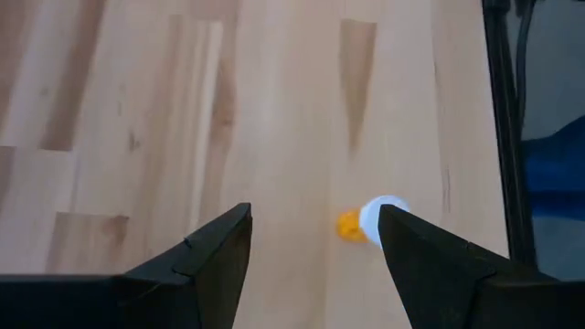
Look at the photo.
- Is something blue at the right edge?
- Yes, there is something blue at the right edge.
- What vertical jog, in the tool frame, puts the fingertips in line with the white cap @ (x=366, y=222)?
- 2.2 cm down
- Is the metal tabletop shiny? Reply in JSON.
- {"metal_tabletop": false, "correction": "The tabletop looks like wood, not metal."}
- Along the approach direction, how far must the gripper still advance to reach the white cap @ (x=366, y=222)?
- 3.4 cm
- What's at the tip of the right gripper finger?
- A small, rounded white and orange object
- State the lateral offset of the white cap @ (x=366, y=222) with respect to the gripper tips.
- 2.6 cm right
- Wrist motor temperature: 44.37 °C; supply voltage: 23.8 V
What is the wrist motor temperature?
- The wrist motor temperature is 44.37 °C.
